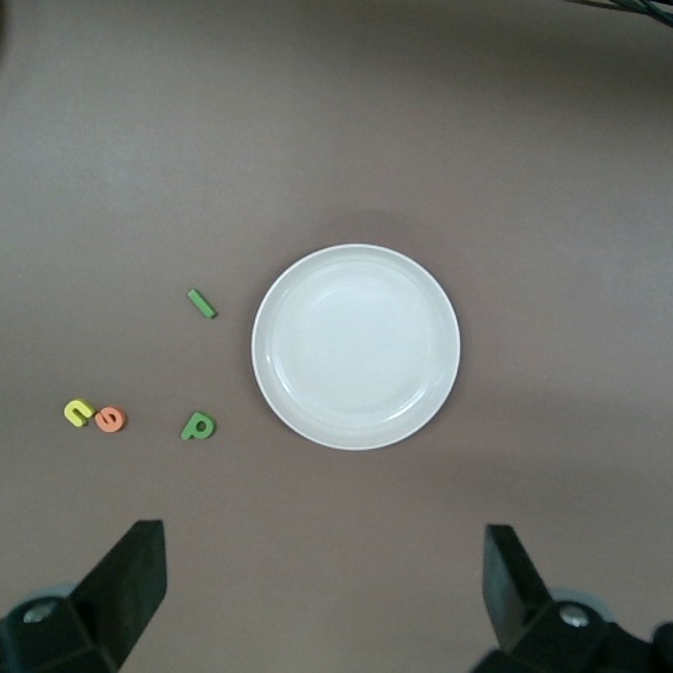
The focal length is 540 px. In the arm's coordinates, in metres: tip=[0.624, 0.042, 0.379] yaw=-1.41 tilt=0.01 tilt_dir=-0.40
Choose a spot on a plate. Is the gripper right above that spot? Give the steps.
Plate: at (356, 342)
Going straight down, the gripper lands at: (348, 359)
Gap right in the picture ≈ 0.009 m
Gap up in the picture ≈ 0.017 m
Picture right, in the arm's axes = (cos(yaw), sin(yaw)) = (cos(-1.41), sin(-1.41)) = (0.160, -0.987)
Picture up, in the arm's axes = (-sin(yaw), cos(yaw)) = (0.987, 0.160)
Move = gap right × picture right + gap up × picture up = 0.009 × (0.160, -0.987) + 0.017 × (0.987, 0.160) = (0.018, -0.006) m
Target = tip + move = (0.624, 0.042) + (0.018, -0.006) = (0.642, 0.036) m
Distance to move = √(0.018² + (-0.006)²) = 0.019 m
Lined up (within 0.02 m)? 0.019 < 0.02, so yes
